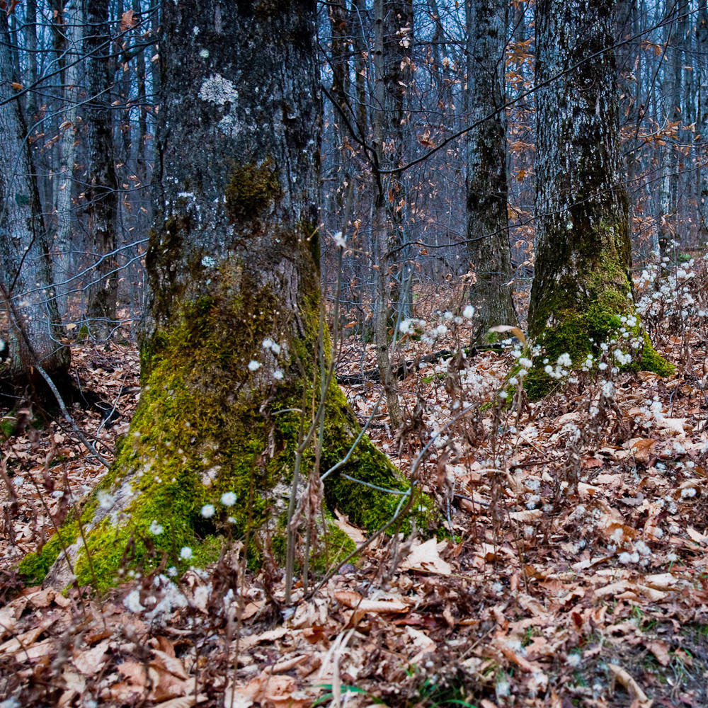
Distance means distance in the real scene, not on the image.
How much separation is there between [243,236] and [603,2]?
162 inches

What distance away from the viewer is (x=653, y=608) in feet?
6.21

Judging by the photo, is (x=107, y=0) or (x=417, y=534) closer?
(x=417, y=534)

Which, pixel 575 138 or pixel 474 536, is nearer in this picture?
pixel 474 536

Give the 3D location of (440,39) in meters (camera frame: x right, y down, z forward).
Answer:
(1.71, -6.20, 10.31)

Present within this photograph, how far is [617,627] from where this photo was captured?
1.80 m

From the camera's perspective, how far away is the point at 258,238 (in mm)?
2730

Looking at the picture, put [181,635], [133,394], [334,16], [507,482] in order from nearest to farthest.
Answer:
[181,635], [507,482], [334,16], [133,394]

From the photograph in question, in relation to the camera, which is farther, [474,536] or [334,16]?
[334,16]

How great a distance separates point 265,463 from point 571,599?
52.2 inches

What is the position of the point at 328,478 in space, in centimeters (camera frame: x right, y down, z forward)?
(-14, 66, 276)

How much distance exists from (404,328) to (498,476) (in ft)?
2.82

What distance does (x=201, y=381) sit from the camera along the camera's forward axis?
264 centimetres

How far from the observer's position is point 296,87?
2.83m

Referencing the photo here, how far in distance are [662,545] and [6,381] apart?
257 inches

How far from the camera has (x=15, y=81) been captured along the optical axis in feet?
20.2

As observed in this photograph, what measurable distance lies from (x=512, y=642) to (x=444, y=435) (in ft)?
4.74

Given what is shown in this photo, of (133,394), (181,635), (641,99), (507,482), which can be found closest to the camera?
(181,635)

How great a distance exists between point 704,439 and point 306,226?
2.82m

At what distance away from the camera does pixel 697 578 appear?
2.04 metres

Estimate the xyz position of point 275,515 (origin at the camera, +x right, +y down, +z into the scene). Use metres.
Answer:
(-0.37, 0.76, 2.48)

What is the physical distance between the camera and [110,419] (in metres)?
6.09

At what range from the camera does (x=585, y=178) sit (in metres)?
4.61
